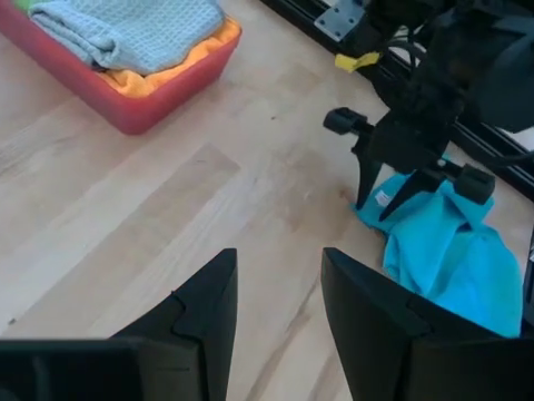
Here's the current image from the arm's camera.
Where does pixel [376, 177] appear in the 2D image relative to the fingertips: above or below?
Above
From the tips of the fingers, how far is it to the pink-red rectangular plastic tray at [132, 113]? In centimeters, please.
29.3 centimetres
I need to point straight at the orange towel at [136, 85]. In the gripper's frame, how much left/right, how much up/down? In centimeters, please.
Left: 11.5 centimetres, up: 4.5 centimetres
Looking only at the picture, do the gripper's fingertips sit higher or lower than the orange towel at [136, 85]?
Lower
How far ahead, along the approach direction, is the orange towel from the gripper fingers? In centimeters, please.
25.4 centimetres
